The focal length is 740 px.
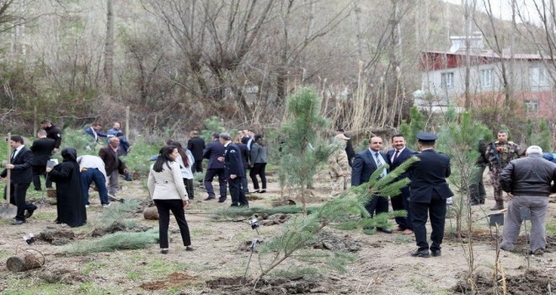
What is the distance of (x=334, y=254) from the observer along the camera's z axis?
7.64 m

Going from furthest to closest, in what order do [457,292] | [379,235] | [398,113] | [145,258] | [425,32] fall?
[425,32] → [398,113] → [379,235] → [145,258] → [457,292]

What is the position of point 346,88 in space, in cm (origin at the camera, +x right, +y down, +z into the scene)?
(279, -242, 3003)

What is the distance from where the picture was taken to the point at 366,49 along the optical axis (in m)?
39.9

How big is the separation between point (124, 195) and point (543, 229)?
10.6 meters

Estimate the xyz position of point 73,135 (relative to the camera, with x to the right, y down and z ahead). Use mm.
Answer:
(-5084, -304, 18375)

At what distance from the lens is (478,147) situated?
14.6 m

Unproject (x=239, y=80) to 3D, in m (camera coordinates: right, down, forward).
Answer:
(-1.62, -2.82, 31.12)

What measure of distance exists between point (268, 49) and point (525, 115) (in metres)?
11.2

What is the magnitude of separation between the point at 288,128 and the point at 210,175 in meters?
5.09

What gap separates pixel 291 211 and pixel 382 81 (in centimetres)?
1628

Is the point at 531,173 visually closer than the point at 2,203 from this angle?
Yes

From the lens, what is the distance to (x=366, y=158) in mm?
12125

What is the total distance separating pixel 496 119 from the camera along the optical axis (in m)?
30.2

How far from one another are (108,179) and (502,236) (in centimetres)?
906

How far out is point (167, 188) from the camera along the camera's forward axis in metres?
9.89

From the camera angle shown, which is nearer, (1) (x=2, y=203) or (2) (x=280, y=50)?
(1) (x=2, y=203)

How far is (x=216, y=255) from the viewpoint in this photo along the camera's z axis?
392 inches

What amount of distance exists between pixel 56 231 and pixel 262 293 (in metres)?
4.90

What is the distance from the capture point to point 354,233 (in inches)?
471

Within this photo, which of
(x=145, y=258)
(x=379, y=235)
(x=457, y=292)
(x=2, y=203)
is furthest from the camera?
(x=2, y=203)

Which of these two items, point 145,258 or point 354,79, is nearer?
point 145,258

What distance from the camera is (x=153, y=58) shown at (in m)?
32.6
